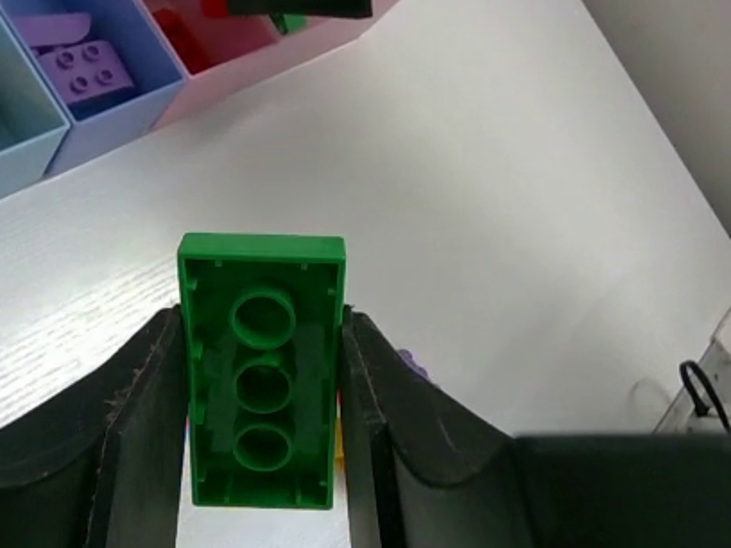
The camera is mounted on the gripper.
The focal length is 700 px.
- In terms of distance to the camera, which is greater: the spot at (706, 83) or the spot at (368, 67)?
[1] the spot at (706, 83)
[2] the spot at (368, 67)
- 1
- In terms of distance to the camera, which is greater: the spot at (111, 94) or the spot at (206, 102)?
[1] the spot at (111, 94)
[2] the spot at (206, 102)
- 2
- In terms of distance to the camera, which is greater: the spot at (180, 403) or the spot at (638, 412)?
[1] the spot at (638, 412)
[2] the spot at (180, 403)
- 1
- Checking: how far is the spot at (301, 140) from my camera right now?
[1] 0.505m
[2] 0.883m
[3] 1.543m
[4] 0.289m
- 1
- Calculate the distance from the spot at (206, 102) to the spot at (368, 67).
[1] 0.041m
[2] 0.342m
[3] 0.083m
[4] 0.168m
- 4
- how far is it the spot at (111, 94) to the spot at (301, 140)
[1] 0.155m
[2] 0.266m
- 1
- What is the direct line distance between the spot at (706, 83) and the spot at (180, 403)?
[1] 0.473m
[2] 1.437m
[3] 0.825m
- 3
